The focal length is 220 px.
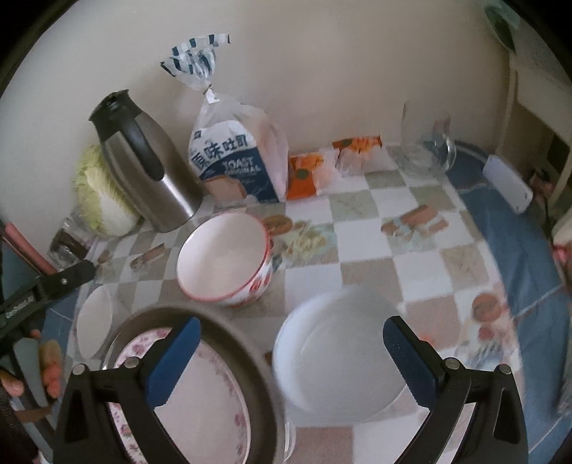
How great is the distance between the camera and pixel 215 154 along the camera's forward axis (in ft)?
0.87

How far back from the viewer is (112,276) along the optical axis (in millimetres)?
345

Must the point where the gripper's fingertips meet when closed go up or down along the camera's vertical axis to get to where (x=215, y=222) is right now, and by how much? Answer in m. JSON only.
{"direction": "up", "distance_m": 0.073}

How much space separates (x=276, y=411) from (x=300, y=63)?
46.4 centimetres

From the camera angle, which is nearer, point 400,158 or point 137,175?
point 137,175

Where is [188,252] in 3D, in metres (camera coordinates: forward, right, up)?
(0.248, -0.123, -0.001)

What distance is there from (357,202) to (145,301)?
0.37m

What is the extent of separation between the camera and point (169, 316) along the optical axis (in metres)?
0.20

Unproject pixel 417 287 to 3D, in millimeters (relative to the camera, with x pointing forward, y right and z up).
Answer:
(220, 146, -41)

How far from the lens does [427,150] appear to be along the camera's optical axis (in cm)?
29.1

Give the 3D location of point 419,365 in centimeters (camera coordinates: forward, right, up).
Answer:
(6.6, 5.0, -4.4)

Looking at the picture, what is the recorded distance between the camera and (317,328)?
192 mm

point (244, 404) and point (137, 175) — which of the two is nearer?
point (244, 404)

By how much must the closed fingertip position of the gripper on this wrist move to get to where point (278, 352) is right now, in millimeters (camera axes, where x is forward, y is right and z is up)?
(36, -11, -46)

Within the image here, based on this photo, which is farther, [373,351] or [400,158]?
[400,158]

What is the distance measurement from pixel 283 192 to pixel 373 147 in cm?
17.3

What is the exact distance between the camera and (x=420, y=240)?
25.1 centimetres

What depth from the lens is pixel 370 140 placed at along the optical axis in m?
0.33

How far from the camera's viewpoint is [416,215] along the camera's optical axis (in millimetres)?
273

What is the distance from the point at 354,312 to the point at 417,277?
0.10 metres

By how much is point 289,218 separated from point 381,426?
290 millimetres

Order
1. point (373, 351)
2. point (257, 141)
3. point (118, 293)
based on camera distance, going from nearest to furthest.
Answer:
point (373, 351)
point (257, 141)
point (118, 293)

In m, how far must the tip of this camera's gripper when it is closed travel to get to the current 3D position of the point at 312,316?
0.07

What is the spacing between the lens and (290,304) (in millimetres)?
245

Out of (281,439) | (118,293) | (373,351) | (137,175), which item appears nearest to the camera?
(281,439)

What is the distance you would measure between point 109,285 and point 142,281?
0.371ft

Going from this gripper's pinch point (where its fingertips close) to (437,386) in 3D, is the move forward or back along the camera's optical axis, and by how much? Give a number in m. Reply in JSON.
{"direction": "back", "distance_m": 0.076}
